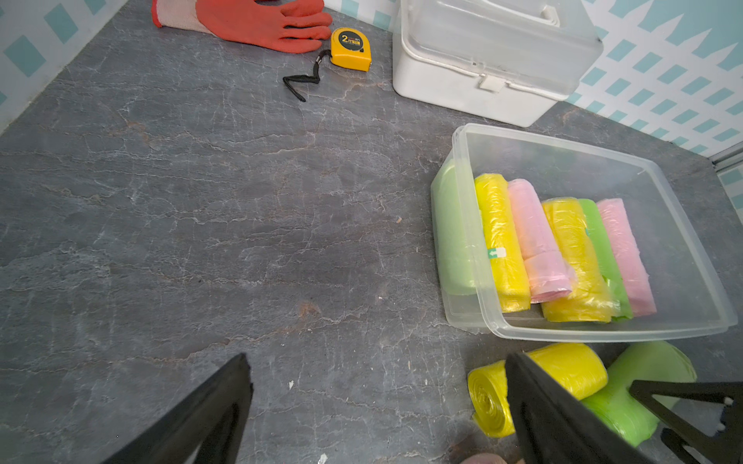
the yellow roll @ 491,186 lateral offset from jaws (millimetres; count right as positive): 134
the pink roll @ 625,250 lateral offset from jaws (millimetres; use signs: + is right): 318
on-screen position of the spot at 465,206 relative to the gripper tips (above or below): above
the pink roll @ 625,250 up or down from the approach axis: down
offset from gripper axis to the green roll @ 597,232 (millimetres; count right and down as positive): 279, 67
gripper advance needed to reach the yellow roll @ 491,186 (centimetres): 22
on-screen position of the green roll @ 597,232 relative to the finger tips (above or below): above
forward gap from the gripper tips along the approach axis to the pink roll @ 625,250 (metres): 0.22
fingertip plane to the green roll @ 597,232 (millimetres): 224
